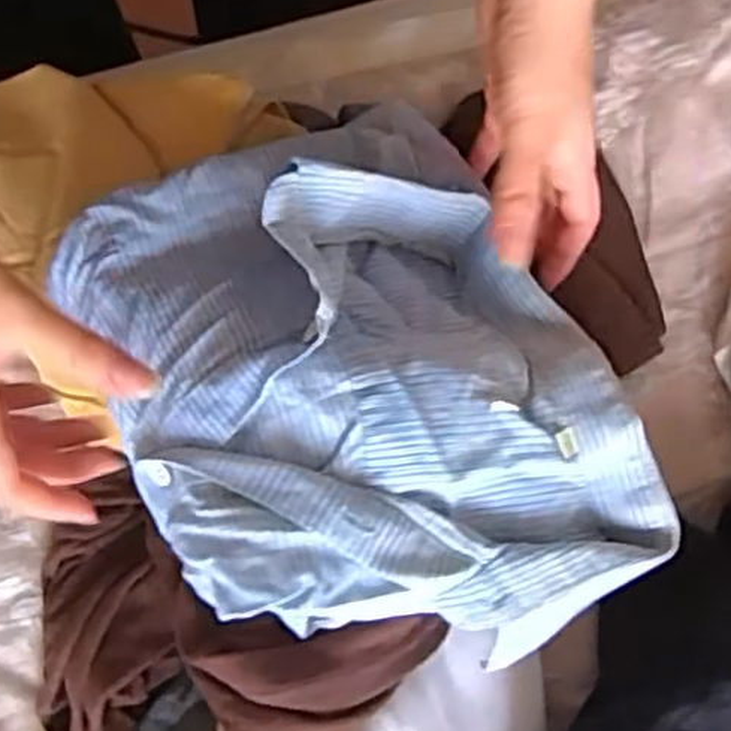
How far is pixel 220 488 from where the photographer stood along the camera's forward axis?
33.8 centimetres

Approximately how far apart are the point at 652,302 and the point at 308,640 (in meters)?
0.26

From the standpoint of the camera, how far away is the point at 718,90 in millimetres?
522

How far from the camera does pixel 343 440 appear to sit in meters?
0.35

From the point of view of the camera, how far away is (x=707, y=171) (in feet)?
1.67

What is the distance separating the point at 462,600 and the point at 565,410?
0.09m

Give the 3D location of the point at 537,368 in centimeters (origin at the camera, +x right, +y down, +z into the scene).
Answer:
(7.5, 0.2, 39.8)

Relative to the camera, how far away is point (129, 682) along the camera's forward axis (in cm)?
41.3

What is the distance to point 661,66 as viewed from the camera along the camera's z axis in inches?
20.48

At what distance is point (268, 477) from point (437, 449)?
2.62 inches

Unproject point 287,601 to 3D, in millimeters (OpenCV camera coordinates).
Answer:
(-28, 85, 325)

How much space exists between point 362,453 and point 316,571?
0.05 m

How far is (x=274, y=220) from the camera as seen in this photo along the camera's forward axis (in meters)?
0.36

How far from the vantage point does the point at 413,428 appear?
1.157 ft

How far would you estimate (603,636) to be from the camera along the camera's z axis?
45.3 cm

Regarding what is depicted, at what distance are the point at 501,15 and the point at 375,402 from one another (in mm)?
172

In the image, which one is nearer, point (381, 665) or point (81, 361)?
point (81, 361)

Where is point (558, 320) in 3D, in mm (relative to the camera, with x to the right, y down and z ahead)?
(87, -19, 412)

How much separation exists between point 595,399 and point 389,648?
13.8 centimetres
